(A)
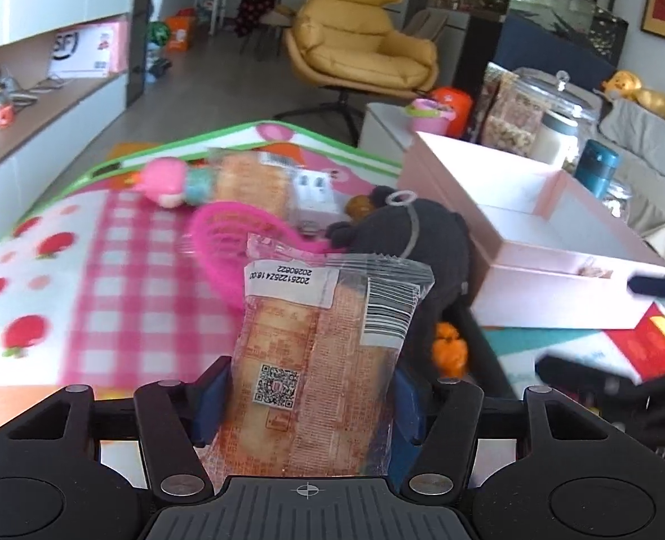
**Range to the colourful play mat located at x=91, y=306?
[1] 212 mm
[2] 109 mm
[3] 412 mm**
1

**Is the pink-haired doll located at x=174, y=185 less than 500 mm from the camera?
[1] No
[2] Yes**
2

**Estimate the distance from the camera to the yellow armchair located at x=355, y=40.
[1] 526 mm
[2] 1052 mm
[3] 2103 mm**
3

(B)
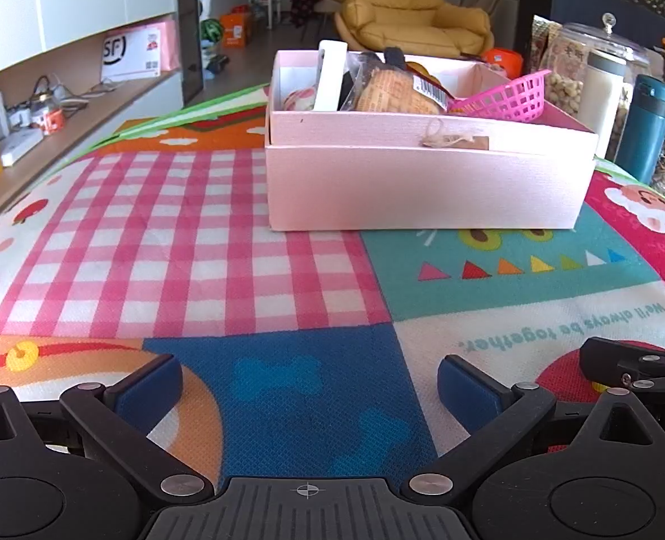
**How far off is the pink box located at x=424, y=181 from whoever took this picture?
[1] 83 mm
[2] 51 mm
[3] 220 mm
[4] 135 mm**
3

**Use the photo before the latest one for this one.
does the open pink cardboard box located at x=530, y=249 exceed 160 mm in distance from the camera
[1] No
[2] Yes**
2

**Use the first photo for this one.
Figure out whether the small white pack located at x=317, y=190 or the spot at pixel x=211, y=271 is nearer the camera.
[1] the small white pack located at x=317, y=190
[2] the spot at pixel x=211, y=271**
2

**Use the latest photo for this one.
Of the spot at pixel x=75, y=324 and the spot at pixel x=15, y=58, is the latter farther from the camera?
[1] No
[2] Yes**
2

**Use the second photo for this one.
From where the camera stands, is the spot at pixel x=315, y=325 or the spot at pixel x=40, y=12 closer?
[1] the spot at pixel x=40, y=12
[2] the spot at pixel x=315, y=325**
2

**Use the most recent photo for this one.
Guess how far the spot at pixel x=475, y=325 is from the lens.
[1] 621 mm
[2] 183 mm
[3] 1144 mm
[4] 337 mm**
2

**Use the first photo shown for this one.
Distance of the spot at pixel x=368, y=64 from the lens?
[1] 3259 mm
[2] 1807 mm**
2

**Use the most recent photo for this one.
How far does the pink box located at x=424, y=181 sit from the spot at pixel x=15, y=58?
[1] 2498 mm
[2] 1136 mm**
2

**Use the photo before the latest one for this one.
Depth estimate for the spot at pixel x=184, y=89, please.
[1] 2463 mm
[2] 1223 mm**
1

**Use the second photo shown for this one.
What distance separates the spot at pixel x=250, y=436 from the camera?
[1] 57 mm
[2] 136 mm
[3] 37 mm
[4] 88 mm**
2

